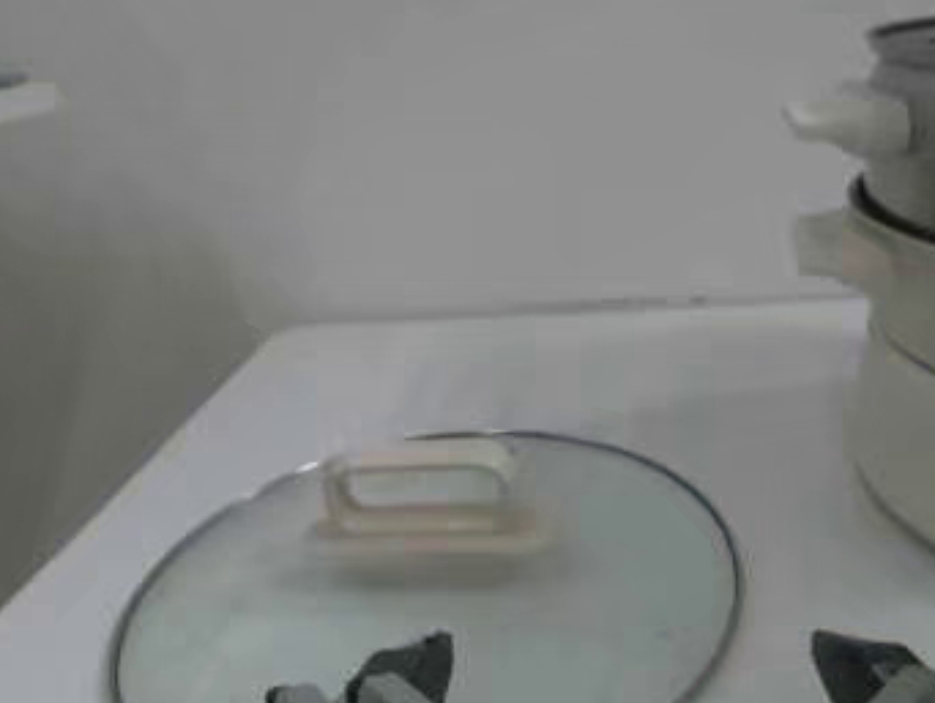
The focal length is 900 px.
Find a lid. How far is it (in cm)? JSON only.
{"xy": [529, 542], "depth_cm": 40.1}
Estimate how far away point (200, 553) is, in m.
0.456
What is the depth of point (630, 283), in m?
0.744
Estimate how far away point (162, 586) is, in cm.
43.3
